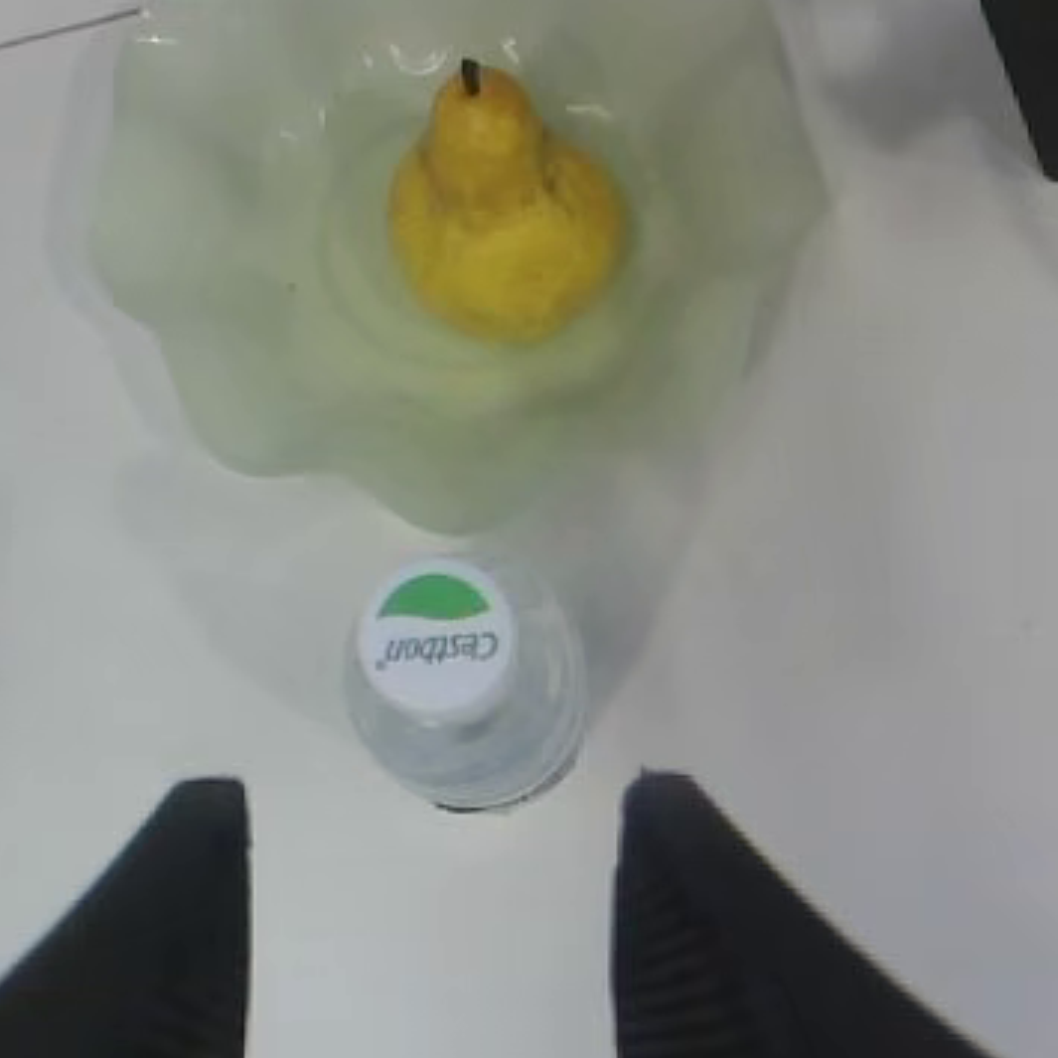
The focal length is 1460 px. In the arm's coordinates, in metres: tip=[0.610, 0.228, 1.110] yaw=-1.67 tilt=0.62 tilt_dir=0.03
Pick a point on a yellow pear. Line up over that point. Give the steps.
Yellow pear: pixel (502, 216)
Going straight down, the gripper lands at: (511, 876)
Error right in the image ≈ 0.001 m
Error up in the image ≈ 0.184 m
Image right, in the arm's axes = (cos(yaw), sin(yaw)) = (cos(-1.67), sin(-1.67)) = (-0.099, -0.995)
Image up, in the arm's axes = (-sin(yaw), cos(yaw)) = (0.995, -0.099)
Move = error right * image right + error up * image up = 0.001 * (-0.099, -0.995) + 0.184 * (0.995, -0.099) = (0.183, -0.019) m
Target = tip + move = (0.610, 0.228) + (0.183, -0.019) = (0.793, 0.209) m
Distance to move = sqrt(0.183^2 + (-0.019)^2) = 0.184 m
Already lined up (within 0.02 m)? 0.184 >= 0.02, so no
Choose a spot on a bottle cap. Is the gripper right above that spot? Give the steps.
Bottle cap: pixel (436, 642)
Going straight down, the gripper lands at: (511, 876)
Error right in the image ≈ -0.010 m
Error up in the image ≈ 0.044 m
Image right, in the arm's axes = (cos(yaw), sin(yaw)) = (cos(-1.67), sin(-1.67)) = (-0.099, -0.995)
Image up, in the arm's axes = (-sin(yaw), cos(yaw)) = (0.995, -0.099)
Move = error right * image right + error up * image up = -0.010 * (-0.099, -0.995) + 0.044 * (0.995, -0.099) = (0.045, 0.006) m
Target = tip + move = (0.610, 0.228) + (0.045, 0.006) = (0.655, 0.234) m
Distance to move = sqrt(0.045^2 + 0.006^2) = 0.045 m
Lined up (within 0.02 m)? 0.045 >= 0.02, so no
